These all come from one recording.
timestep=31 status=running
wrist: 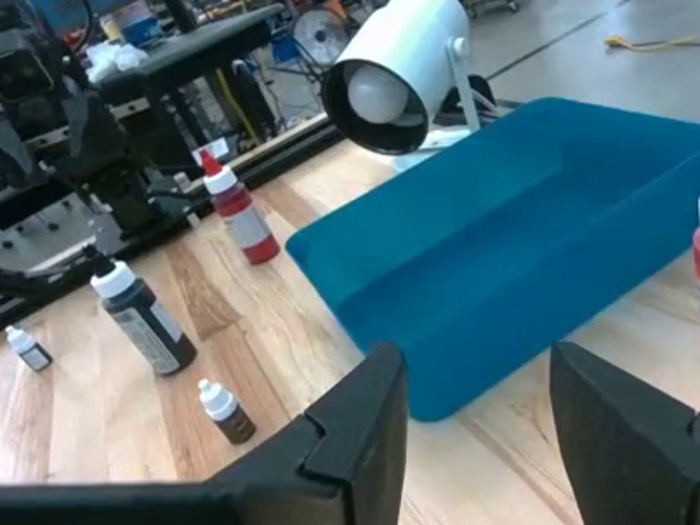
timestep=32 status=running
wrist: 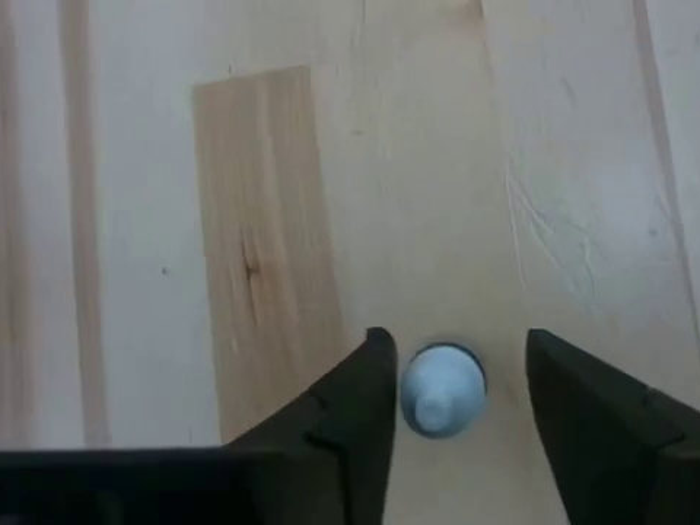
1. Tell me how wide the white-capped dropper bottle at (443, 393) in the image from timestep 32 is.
17 millimetres.
